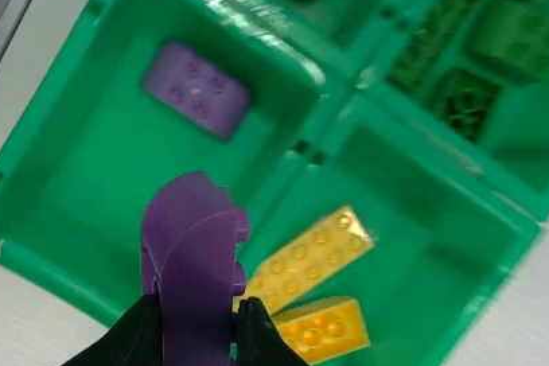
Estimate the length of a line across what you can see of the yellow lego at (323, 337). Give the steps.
Actual span ≈ 3.5 cm
Opposite edges: (313, 303), (330, 358)
Span in pixels = √((330 - 313)² + (358 - 303)²) = 58 px
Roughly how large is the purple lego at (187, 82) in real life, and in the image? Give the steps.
Actual span ≈ 5.8 cm
Opposite edges: (154, 61), (241, 117)
Span in pixels = √((241 - 154)² + (117 - 61)²) = 103 px
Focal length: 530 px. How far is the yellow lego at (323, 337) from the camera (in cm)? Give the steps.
Distance = focal length · actual span / span in pixels = 530 · 3.5 / 58 = 32.0 cm
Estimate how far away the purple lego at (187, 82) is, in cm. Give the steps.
Distance = focal length · actual span / span in pixels = 530 · 5.8 / 103 = 29.8 cm
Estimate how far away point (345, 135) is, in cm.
24.4
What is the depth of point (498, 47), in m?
0.294
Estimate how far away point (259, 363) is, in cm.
9.5
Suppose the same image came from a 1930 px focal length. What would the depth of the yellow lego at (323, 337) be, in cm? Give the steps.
Distance = focal length · actual span / span in pixels = 1930 · 3.5 / 58 = 116.5 cm
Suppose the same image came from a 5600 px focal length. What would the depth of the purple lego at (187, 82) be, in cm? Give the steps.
Distance = focal length · actual span / span in pixels = 5600 · 5.8 / 103 = 315.3 cm
